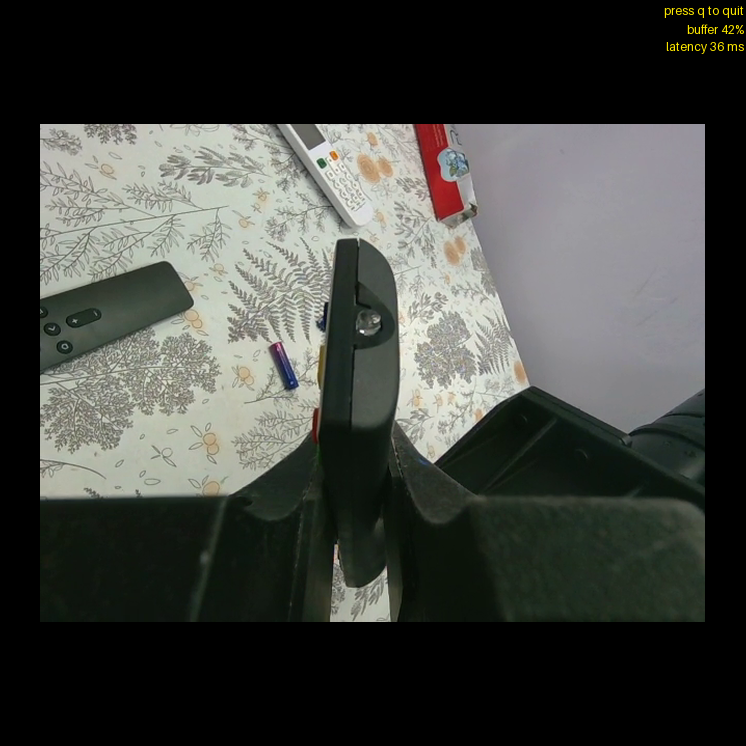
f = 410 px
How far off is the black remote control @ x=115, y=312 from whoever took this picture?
0.262 m
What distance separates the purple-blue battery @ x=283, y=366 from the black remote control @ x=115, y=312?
0.133 m
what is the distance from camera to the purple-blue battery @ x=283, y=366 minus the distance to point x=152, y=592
0.322 m
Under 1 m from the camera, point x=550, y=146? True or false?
true
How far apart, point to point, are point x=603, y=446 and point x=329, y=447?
0.125 m
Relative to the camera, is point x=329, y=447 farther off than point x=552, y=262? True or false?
false
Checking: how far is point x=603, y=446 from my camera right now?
0.152 m
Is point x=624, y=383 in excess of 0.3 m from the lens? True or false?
true
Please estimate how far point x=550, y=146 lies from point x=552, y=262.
0.179 m
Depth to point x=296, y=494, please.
0.078 m
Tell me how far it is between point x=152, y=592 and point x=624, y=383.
0.776 m
